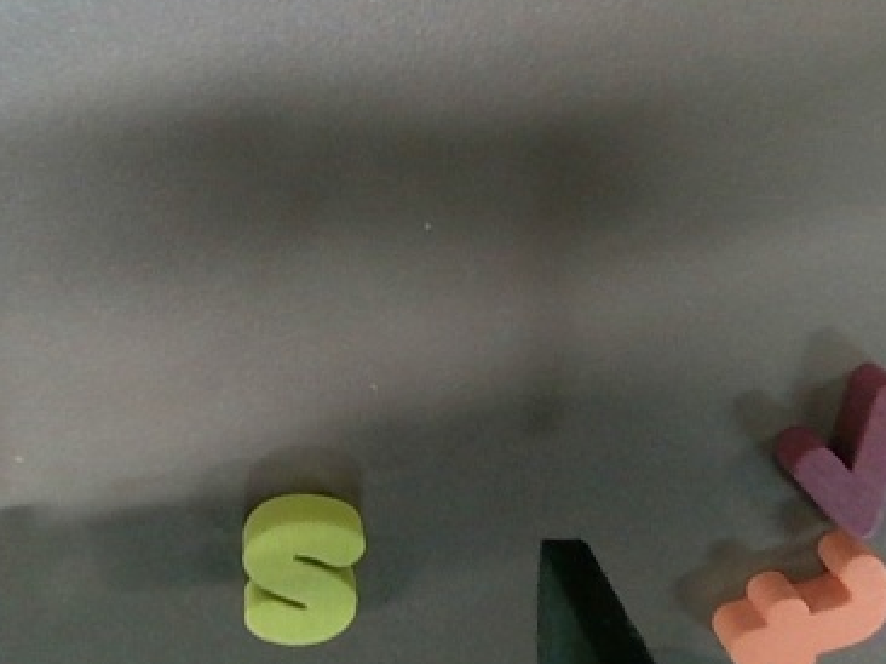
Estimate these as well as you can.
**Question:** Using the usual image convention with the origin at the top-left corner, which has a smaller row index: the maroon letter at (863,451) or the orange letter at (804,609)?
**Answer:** the maroon letter

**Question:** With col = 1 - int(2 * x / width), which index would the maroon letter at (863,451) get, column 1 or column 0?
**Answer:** column 0

